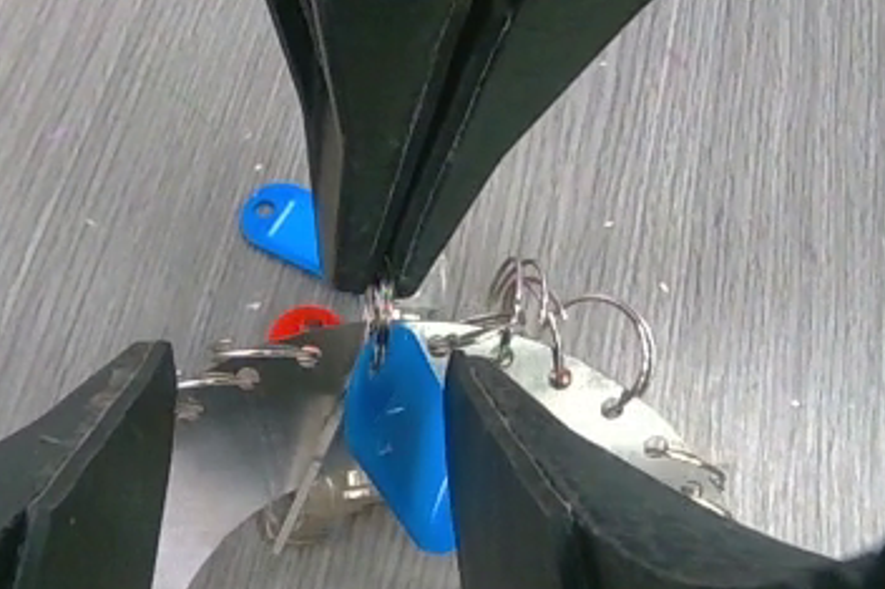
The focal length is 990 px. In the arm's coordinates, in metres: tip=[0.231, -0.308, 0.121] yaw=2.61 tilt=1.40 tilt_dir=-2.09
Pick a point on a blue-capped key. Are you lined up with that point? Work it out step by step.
Blue-capped key: at (401, 439)
Going straight down, the gripper lands at: (321, 434)
Gap right in the image: about 0.015 m
Gap up in the image: about -0.011 m
Image right, in the arm's axes = (cos(yaw), sin(yaw)) = (cos(2.61), sin(2.61)) = (-0.862, 0.507)
Image up, in the arm's axes = (-sin(yaw), cos(yaw)) = (-0.507, -0.862)
Move = gap right * image right + gap up * image up = 0.015 * (-0.862, 0.507) + (-0.011) * (-0.507, -0.862) = (-0.007, 0.017) m
New position = tip + move = (0.231, -0.308) + (-0.007, 0.017) = (0.224, -0.291) m
Distance to move = sqrt((-0.007)^2 + 0.017^2) = 0.018 m
Lined up (within 0.02 m)? 0.018 < 0.02, so yes
